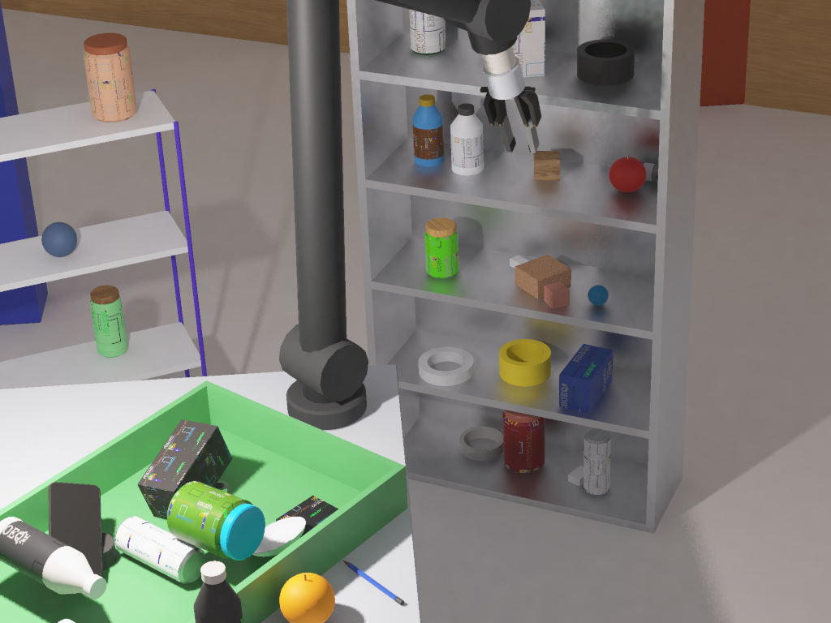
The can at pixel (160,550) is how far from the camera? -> About 2.44 m.
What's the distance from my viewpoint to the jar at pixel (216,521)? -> About 2.38 m.
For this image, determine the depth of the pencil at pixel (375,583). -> About 2.43 m.
